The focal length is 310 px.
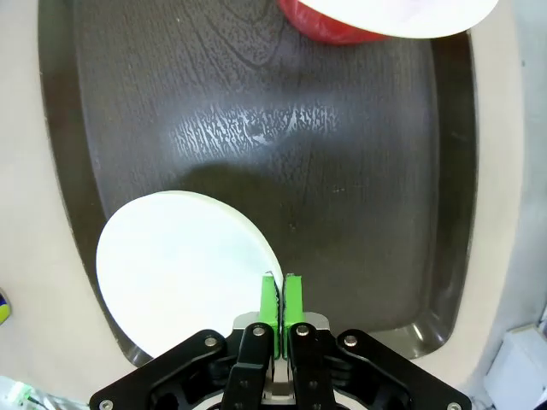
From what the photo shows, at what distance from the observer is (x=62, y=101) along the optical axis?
0.173 m

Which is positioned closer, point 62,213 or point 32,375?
point 62,213

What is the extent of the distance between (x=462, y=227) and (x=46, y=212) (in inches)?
13.10

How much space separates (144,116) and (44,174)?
113 mm

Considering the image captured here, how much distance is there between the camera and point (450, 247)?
0.203 m

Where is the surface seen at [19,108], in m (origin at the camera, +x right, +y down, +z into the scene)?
(-0.217, -0.089, 0.188)

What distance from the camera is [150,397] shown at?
0.237 feet

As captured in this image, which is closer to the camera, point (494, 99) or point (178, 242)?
point (178, 242)

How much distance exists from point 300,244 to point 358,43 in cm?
14.1

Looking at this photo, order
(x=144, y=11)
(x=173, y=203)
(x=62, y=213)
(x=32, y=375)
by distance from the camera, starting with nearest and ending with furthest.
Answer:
1. (x=173, y=203)
2. (x=144, y=11)
3. (x=62, y=213)
4. (x=32, y=375)

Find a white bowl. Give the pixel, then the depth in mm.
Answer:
(179,262), 154 mm

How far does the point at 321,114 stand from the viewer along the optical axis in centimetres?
18.5

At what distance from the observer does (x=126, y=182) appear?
20.4cm

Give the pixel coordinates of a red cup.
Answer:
(343, 31)

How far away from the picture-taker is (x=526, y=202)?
112.5 cm

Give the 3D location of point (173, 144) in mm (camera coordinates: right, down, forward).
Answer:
(-67, -45, 194)

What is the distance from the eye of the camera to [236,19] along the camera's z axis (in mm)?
165

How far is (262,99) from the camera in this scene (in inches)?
7.21

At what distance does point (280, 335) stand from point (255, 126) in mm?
127
